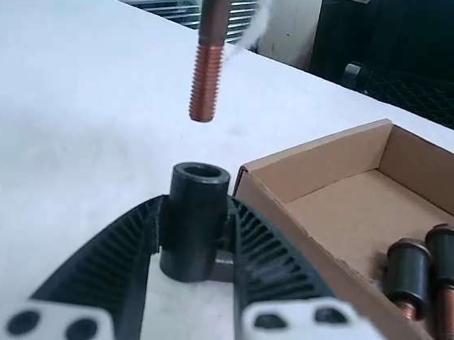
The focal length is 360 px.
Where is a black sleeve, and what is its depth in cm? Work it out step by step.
Position in the image: (195, 223)
Edge pixels: (178, 280), (207, 164)
Apparent size = √((207 - 178)² + (280 - 164)²) = 120 px
Real size ≈ 4.1 cm
Distance = focal length · real size / apparent size = 360 · 4.1 / 120 = 12.3 cm
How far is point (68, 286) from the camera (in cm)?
8.5
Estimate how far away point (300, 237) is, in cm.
16.5
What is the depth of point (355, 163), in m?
0.268
